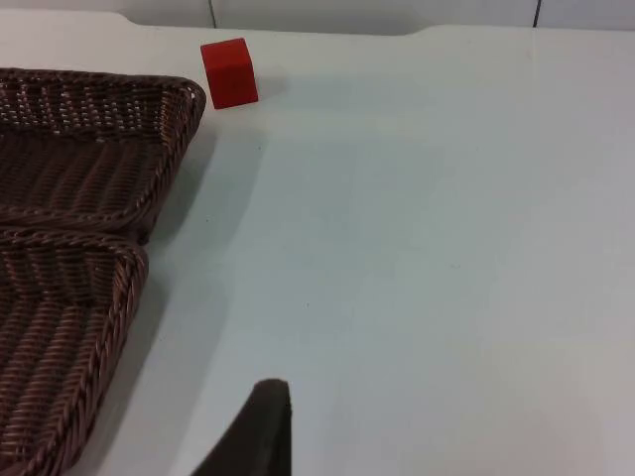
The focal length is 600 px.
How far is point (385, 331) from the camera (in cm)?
45.6
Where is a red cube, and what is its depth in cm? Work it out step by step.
Pixel: (229, 72)
Opposite edges: (223, 40), (236, 106)
Apparent size = √((236 - 223)² + (106 - 40)²) = 67 px
Physical size ≈ 6.9 cm
Distance from the camera = focal length · physical size / apparent size = 600 · 6.9 / 67 = 61.8 cm
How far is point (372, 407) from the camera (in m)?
0.417
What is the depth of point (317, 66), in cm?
69.7
